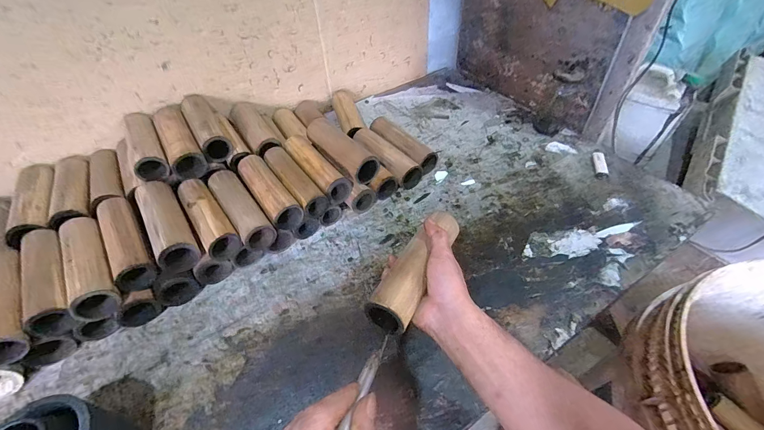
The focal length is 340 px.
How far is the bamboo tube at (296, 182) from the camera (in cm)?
62.8
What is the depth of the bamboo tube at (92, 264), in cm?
50.5
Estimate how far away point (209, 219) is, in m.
0.54
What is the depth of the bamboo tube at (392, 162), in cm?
72.3
